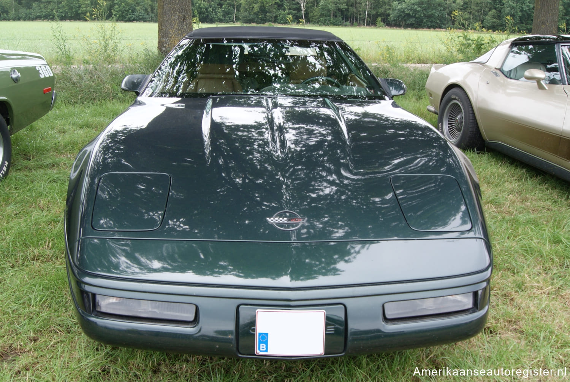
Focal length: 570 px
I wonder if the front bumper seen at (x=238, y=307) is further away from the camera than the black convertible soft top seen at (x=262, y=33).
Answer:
no
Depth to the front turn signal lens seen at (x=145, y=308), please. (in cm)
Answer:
Approximately 232.6 centimetres.
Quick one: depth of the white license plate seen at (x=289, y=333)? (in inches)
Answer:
89.6 inches or so.
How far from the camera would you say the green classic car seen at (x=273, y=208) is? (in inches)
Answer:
The camera is 100.6 inches from the green classic car seen at (x=273, y=208).
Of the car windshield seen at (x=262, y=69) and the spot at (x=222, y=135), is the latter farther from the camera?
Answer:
no
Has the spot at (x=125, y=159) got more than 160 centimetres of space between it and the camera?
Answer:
yes
